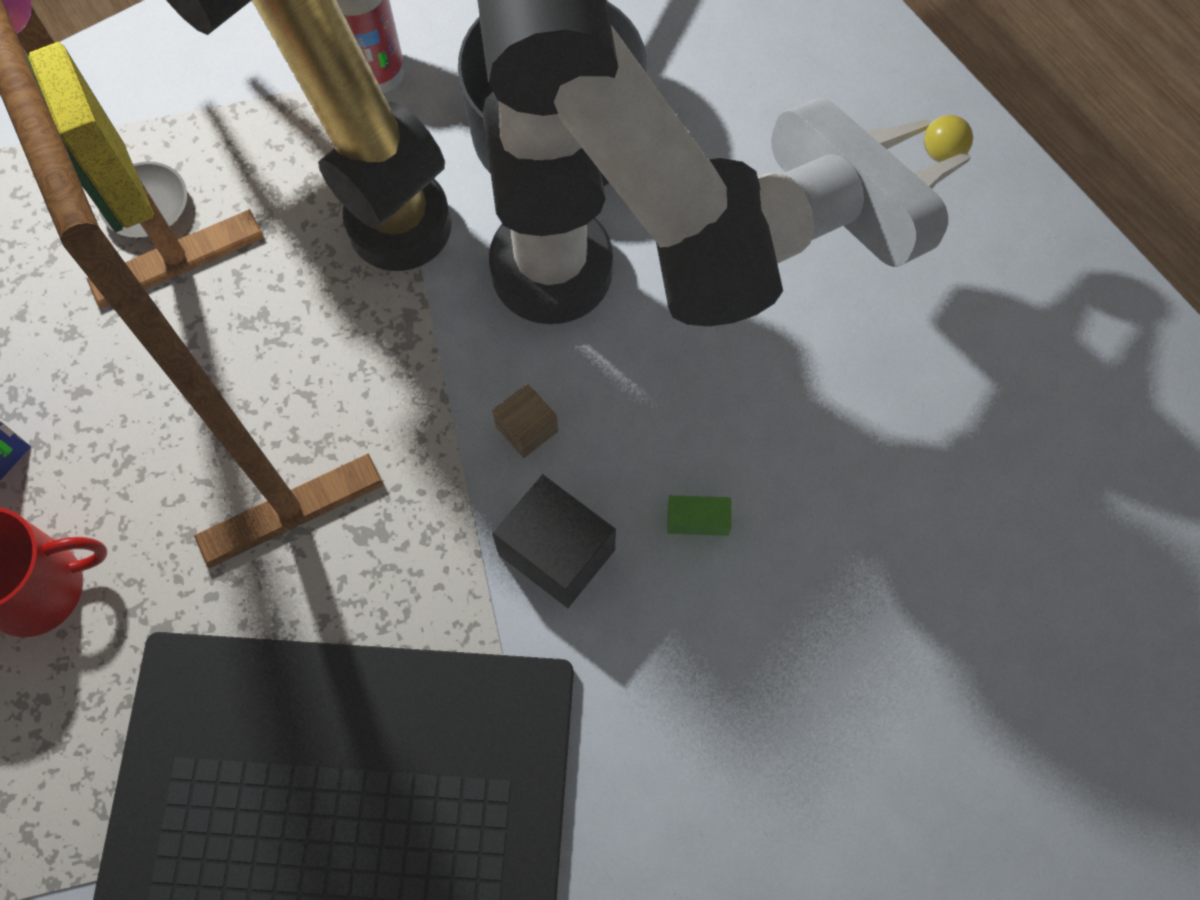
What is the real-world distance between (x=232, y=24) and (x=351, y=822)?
79.2cm

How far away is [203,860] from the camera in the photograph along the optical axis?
92.5cm

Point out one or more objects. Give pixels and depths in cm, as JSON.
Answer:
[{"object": "cube", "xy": [525, 420], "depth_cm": 102.7}, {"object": "laptop", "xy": [338, 774], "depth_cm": 94.7}]

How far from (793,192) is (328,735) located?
0.55 meters

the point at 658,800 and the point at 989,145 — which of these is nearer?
the point at 658,800

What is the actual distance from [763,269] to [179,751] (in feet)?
1.91

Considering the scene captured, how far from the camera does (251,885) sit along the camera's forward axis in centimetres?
91.8

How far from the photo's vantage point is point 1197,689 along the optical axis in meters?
0.98

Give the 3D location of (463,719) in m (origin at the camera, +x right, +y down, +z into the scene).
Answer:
(-0.108, 0.213, 0.963)

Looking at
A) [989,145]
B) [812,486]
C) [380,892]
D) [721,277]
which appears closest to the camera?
[721,277]

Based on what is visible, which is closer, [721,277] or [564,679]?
[721,277]

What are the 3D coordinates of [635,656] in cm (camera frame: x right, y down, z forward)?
(2.9, 16.9, 99.4)

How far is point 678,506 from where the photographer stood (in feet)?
3.33

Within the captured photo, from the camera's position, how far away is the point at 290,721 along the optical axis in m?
0.96

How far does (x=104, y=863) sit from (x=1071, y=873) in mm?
738

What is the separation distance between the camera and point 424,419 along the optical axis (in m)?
1.07

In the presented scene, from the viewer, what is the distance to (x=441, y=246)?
111.9 cm

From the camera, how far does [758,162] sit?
3.822ft
